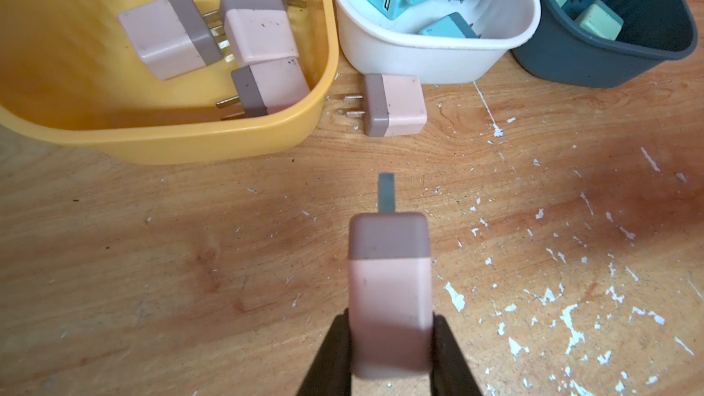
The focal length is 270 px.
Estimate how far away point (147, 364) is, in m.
0.150
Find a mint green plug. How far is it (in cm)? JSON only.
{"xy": [599, 19], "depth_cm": 28.2}
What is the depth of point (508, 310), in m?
0.200
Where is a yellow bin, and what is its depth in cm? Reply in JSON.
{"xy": [79, 93], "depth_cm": 16.2}
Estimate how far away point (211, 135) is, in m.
0.132
